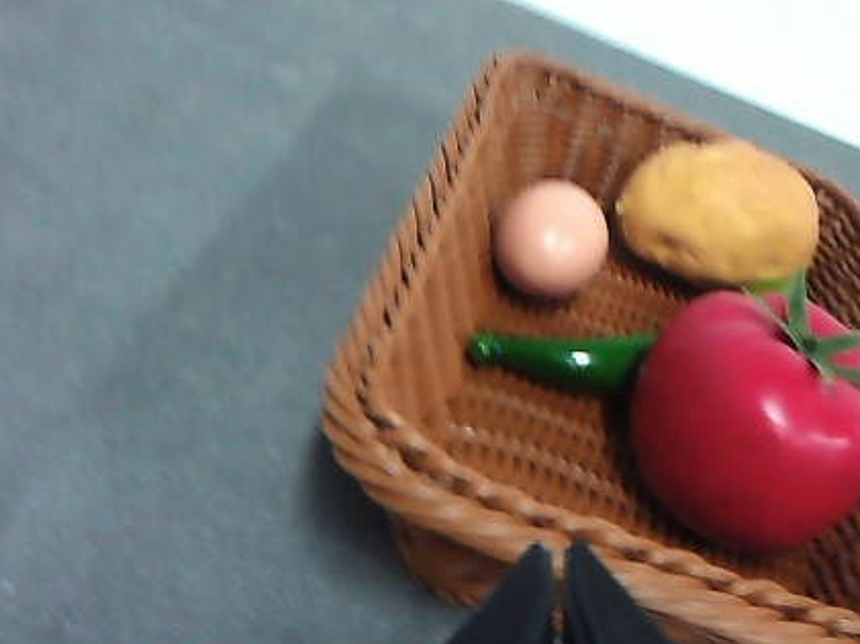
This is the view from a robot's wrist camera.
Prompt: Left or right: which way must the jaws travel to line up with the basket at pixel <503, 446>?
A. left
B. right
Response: A

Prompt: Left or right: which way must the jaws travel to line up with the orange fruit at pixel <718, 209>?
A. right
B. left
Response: A

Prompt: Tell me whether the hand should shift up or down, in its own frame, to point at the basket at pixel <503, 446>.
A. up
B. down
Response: B

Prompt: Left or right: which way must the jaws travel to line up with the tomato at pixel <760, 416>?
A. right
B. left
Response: A

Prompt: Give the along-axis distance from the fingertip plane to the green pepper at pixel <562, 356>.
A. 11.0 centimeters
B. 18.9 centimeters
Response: B

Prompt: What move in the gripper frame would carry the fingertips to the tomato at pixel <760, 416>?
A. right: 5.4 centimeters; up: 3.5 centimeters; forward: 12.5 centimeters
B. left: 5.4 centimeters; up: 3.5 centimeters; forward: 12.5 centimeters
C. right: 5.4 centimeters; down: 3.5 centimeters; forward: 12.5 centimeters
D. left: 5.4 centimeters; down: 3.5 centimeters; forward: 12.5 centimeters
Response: C

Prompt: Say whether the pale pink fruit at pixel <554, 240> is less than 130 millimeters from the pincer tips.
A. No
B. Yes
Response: A

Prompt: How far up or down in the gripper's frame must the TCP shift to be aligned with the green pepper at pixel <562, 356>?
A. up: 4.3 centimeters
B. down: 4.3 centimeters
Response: B

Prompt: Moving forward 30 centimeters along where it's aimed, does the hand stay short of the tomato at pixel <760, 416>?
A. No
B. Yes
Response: A

